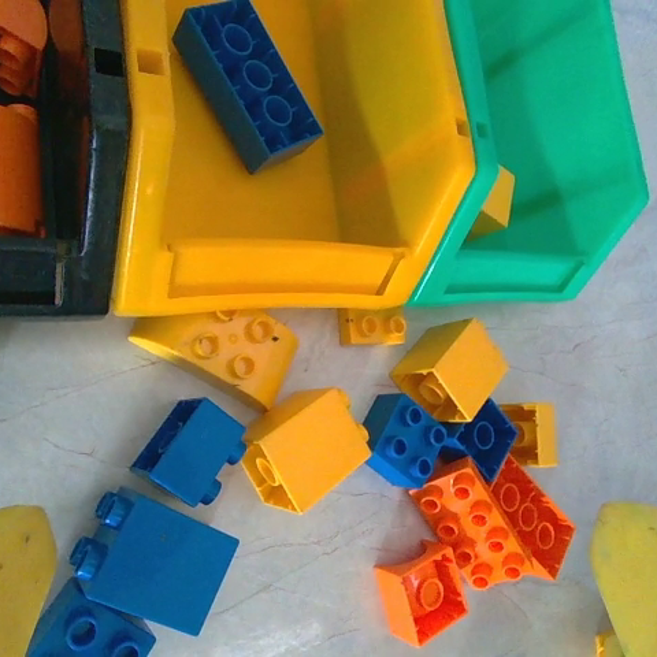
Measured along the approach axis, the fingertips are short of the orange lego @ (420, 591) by 91 mm.
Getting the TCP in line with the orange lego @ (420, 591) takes 45 mm right and 132 mm down.
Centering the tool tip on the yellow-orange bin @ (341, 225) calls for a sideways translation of 11 mm right.
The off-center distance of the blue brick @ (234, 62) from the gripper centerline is 33 mm left.
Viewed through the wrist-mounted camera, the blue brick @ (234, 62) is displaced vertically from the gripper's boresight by 75 mm up.
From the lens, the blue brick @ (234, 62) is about 215 mm away.
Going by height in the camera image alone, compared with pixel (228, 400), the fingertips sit lower.
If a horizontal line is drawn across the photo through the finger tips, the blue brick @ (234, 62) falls above it.
